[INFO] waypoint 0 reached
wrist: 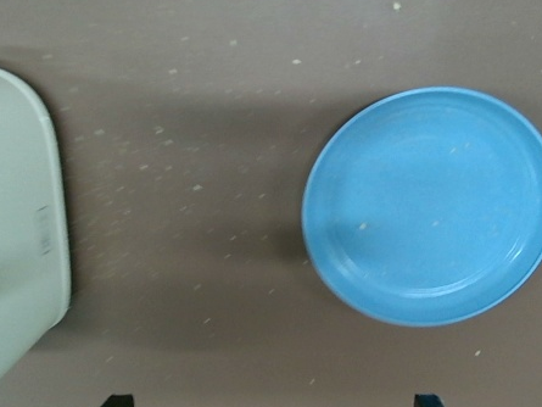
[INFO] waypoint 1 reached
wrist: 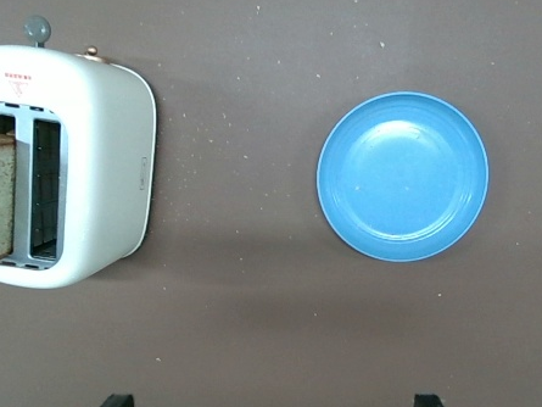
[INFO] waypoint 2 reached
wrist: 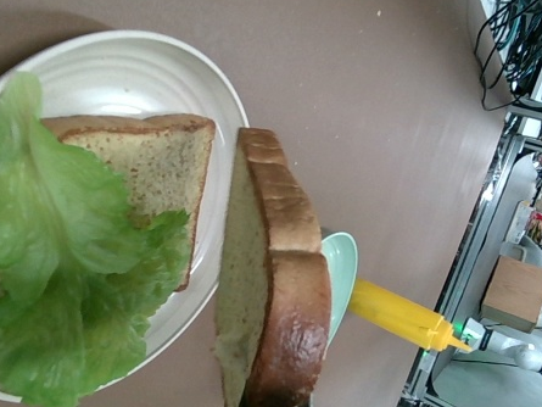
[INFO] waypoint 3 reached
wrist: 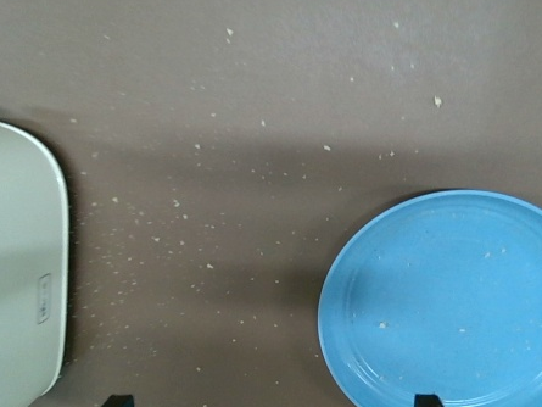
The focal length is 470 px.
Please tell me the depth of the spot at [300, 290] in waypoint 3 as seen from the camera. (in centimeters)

Looks like 36.4 cm.

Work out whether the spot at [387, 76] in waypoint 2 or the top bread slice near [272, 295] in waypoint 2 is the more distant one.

The spot at [387, 76] in waypoint 2, by depth.

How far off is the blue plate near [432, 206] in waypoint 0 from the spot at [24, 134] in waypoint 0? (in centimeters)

I'd say 31.1 cm.

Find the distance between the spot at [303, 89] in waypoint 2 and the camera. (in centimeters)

The spot at [303, 89] in waypoint 2 sits about 40.4 cm away.

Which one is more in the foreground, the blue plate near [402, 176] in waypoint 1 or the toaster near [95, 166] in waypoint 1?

The toaster is closer to the camera.

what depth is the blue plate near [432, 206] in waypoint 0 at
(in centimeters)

Estimated at 37.5 cm.

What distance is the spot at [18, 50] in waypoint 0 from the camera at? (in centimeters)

Roughly 37.5 cm.

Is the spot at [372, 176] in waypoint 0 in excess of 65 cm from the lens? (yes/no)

No

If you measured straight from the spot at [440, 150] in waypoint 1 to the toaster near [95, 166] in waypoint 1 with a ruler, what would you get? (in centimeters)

I'd say 37.4 cm.

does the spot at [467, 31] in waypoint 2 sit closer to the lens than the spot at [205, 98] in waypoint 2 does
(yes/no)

No

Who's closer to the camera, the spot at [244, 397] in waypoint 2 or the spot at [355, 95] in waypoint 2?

The spot at [244, 397] in waypoint 2 is in front.

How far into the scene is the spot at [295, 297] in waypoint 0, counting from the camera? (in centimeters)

42.4 cm or so.

